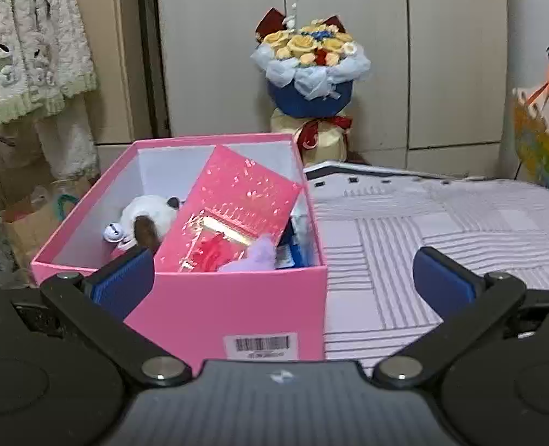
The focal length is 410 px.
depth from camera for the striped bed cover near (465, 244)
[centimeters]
approximately 44.0 cm
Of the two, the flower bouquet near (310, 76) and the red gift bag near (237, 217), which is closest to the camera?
the red gift bag
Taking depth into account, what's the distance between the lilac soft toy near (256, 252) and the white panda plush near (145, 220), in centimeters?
approximately 12.4 cm
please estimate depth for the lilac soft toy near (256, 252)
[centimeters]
approximately 32.4 cm
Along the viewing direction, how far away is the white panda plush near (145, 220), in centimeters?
approximately 37.7 cm
